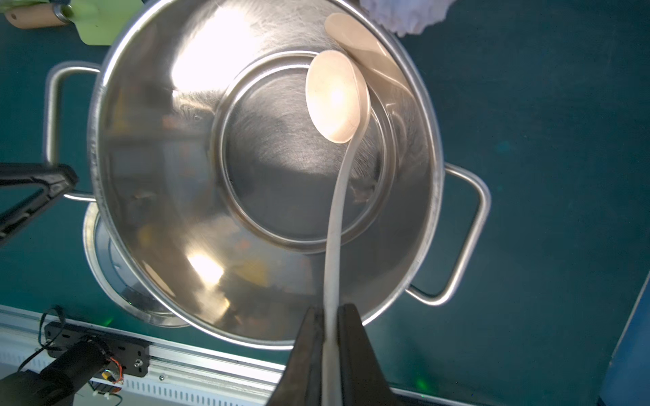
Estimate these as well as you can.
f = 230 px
Q1. What's the spatial distance between pixel (520, 18) and pixel (53, 373) in centimeters? Number only.
A1. 83.1

Q2. How much is the distance from pixel (323, 116) to pixel (558, 97) in centimeters? Number only.
A2. 30.9

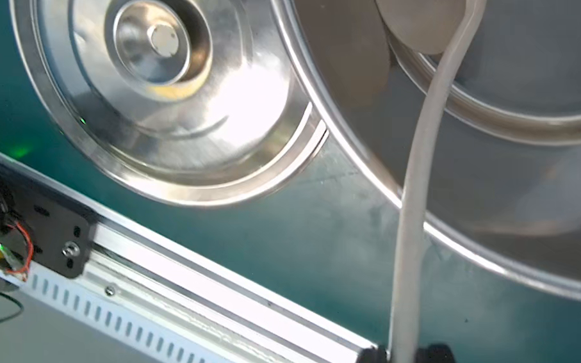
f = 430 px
Q3. What's the spatial distance between pixel (212, 185) and pixel (191, 242) in centimeters? Number only.
A3. 6.3

Q4. How much is the distance from pixel (133, 192) to pixel (333, 75) in centimeters? Number only.
A4. 30.9

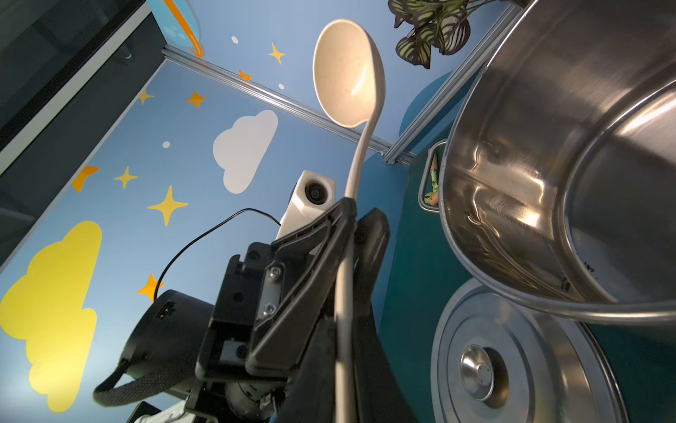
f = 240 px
Q5. What's the spatial distance between pixel (515, 409) and pixel (405, 228) in centimeters? Number only.
A5. 48.7

Q6. How much is the distance from pixel (428, 118) to pixel (525, 181) in centimeters? Number only.
A6. 41.5

